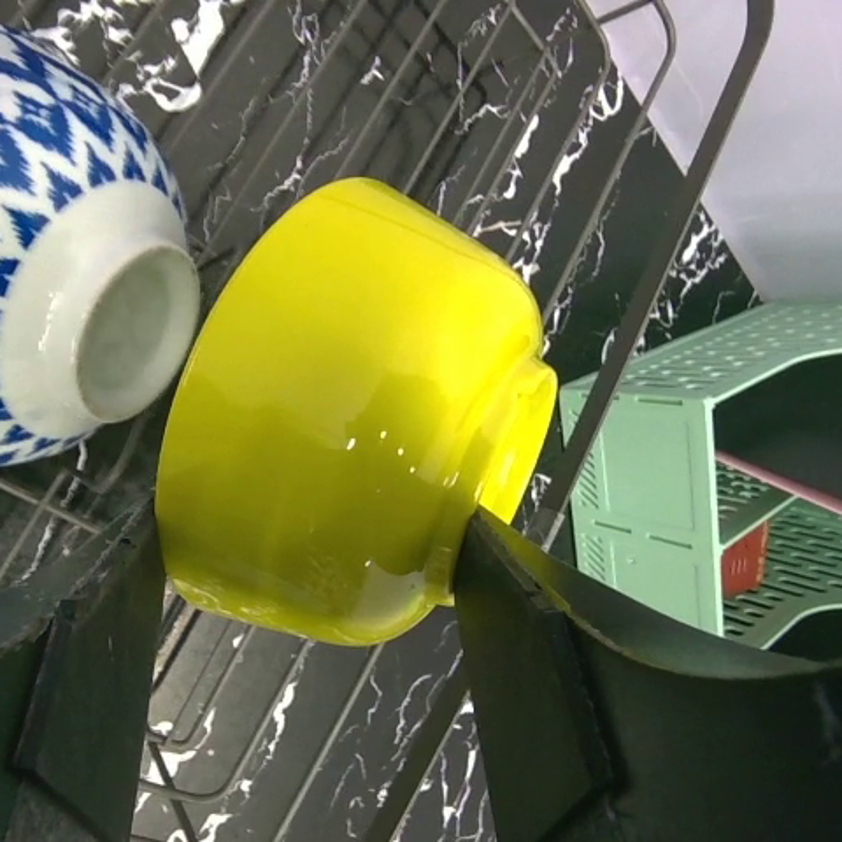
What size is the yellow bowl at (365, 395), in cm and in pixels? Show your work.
True span ≈ 9.2 cm
Edge pixels: (267, 625), (445, 224)
Apparent span = √((445 - 267)² + (625 - 224)²) = 439 px
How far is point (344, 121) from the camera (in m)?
0.308
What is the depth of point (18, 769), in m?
0.072
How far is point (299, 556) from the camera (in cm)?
12.8
